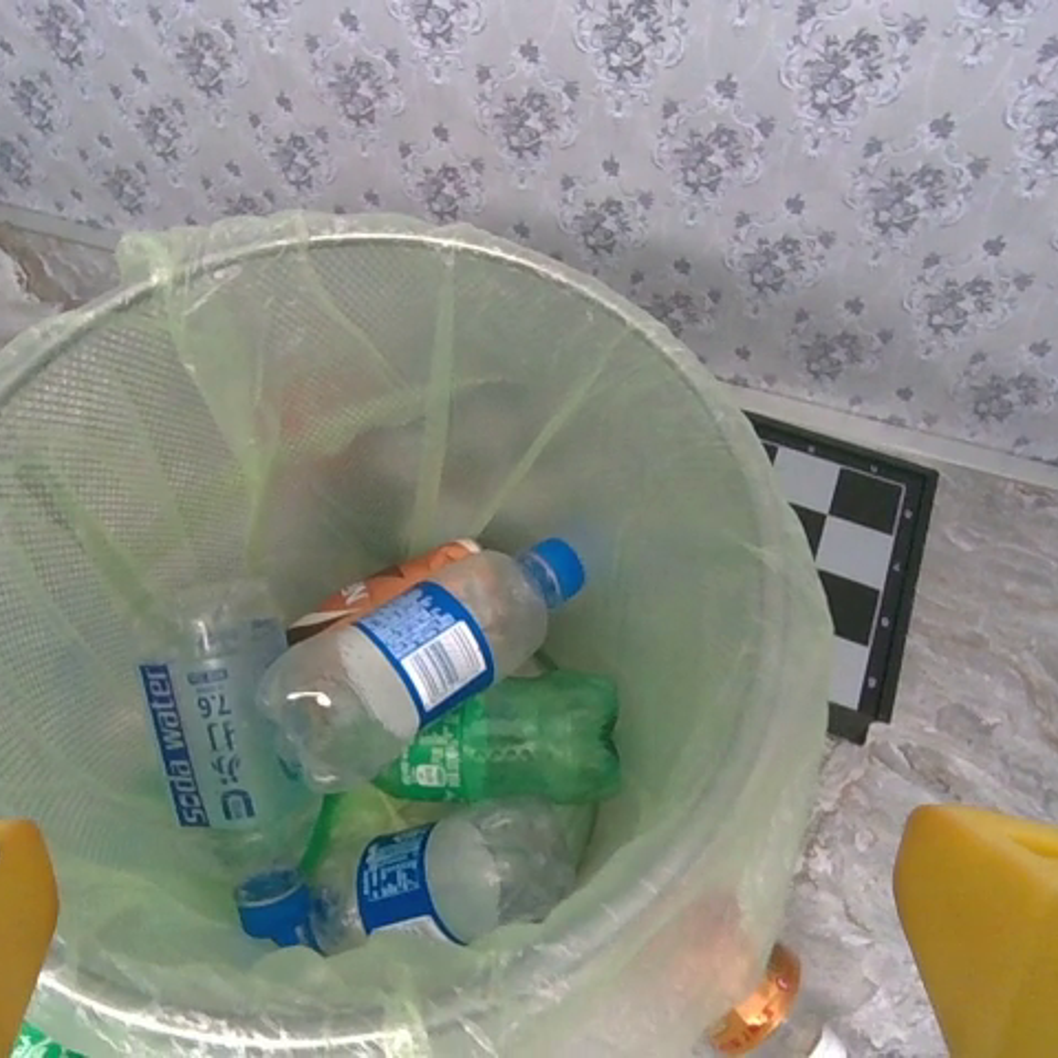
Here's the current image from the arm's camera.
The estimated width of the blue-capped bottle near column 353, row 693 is 5.1 cm.
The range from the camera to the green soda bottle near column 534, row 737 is 39.1 cm.
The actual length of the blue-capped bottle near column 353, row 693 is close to 15.8 cm.
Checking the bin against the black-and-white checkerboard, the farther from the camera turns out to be the black-and-white checkerboard.
